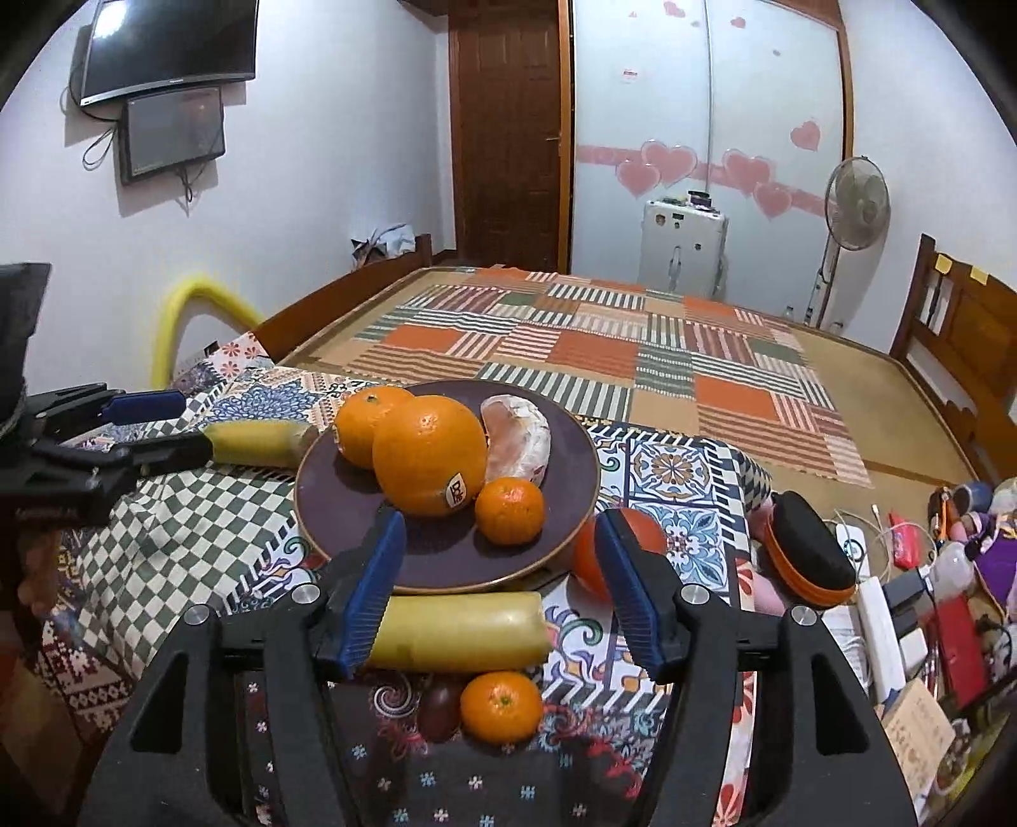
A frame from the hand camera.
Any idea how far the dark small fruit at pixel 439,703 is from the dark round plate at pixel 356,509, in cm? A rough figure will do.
It comes to 13 cm.

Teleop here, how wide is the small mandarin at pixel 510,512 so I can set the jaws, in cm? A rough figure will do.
It measures about 4 cm.

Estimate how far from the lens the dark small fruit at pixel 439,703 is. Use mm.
About 133 mm.

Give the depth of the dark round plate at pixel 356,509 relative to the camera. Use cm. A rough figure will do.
It's roughly 23 cm from the lens.

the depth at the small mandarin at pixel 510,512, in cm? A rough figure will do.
19 cm or so.

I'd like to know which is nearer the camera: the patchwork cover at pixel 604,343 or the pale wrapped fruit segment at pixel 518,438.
The pale wrapped fruit segment.

